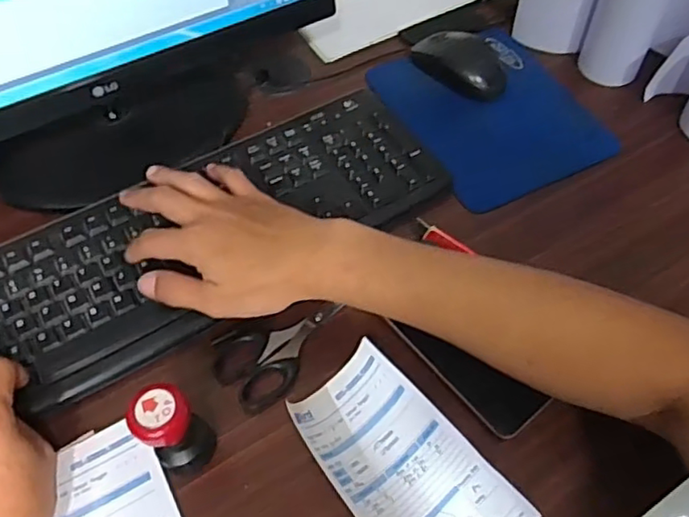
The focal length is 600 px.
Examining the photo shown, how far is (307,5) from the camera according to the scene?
557mm

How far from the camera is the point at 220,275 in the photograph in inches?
16.23

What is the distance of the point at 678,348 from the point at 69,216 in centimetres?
46.8

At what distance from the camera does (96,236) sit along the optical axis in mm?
504

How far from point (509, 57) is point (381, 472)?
1.508 feet

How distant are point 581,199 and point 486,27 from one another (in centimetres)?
24.9

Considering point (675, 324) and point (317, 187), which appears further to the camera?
point (317, 187)

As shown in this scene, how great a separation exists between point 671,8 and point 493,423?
43.9 centimetres

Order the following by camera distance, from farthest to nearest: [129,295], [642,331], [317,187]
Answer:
[317,187] > [129,295] > [642,331]

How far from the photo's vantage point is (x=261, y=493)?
1.322ft

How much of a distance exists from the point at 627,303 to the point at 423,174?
0.743 ft

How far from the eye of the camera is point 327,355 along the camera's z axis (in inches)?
17.62

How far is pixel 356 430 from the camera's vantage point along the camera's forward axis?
1.386 ft

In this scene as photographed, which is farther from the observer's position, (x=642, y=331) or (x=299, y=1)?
(x=299, y=1)

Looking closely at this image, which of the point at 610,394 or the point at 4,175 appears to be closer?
the point at 610,394

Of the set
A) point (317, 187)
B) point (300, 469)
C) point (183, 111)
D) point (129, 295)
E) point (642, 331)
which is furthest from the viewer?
point (183, 111)

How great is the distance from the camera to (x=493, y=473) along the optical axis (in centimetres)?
37.9

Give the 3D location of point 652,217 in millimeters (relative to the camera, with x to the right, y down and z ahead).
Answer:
(289, -38, 545)

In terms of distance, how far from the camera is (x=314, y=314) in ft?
1.547

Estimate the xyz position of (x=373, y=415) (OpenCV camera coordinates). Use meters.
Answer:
(0.021, 0.111, 0.426)

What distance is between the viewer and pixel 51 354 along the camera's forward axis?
44.9cm

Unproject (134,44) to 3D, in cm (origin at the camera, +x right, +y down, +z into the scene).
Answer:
(-17.2, -17.5, 50.4)

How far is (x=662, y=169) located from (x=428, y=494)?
38.0 centimetres
